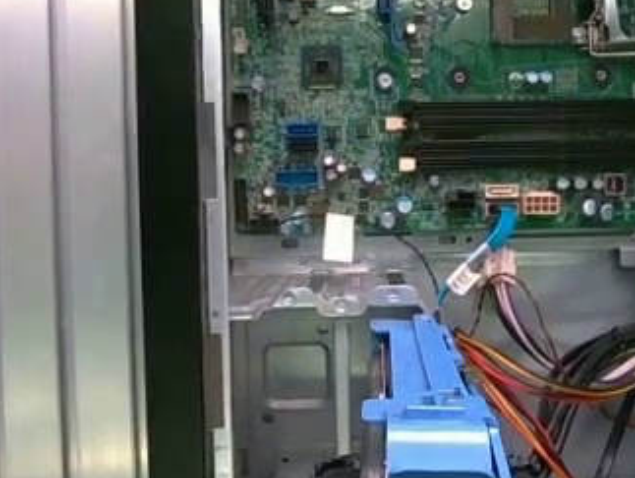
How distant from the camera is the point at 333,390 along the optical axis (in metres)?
0.427

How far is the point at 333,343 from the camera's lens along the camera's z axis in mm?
420

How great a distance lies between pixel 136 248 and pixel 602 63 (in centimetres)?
26.9

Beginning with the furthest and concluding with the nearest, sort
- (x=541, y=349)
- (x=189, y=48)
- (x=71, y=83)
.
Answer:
1. (x=71, y=83)
2. (x=541, y=349)
3. (x=189, y=48)

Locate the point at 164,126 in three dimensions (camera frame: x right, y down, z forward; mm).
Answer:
(-49, -36, 252)

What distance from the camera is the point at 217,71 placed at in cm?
25.8

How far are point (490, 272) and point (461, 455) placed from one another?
288mm

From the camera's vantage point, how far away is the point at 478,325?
1.356ft

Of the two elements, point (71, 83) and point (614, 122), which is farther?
point (71, 83)

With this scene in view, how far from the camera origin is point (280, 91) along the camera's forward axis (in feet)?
1.328

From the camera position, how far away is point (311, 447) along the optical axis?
0.431 metres

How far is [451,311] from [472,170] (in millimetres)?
77

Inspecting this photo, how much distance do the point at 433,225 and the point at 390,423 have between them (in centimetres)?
27.5

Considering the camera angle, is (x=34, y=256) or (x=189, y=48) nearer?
(x=189, y=48)

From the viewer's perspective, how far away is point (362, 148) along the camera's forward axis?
15.91 inches

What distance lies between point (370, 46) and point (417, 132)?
0.169ft

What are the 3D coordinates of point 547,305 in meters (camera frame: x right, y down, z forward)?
(0.125, 0.036, 0.415)

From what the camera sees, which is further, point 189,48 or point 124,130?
point 124,130

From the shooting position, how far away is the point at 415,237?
409 mm

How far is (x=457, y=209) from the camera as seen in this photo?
0.400m

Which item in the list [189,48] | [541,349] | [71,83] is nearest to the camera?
[189,48]

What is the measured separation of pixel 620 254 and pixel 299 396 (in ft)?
0.621

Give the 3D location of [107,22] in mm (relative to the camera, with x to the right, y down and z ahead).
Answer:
(-114, -118, 427)
